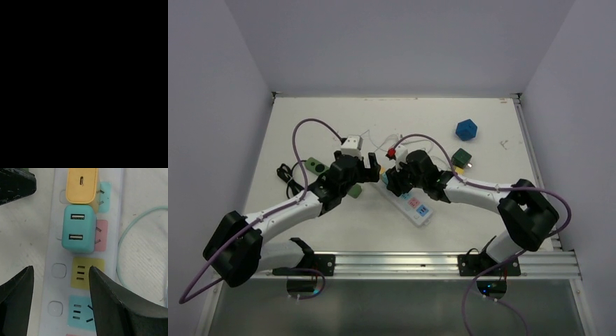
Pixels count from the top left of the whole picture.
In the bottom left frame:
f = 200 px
Q1. If the gripper moves 0.08 meters in the direction it points, is it still short of the teal USB plug at (78, 229), or not?
A1. no

Q2. Checking alignment with the strip at (84, 324): does the arm go left or right?
A2. right

Q3. The yellow plug at (82, 181) — how far ahead of the fingertips along the approach axis? (Unit: m)
A3. 0.075 meters

Q4. Sideways distance, fingertips to the teal USB plug at (78, 229)? (Unit: m)
A4. right: 0.015 meters

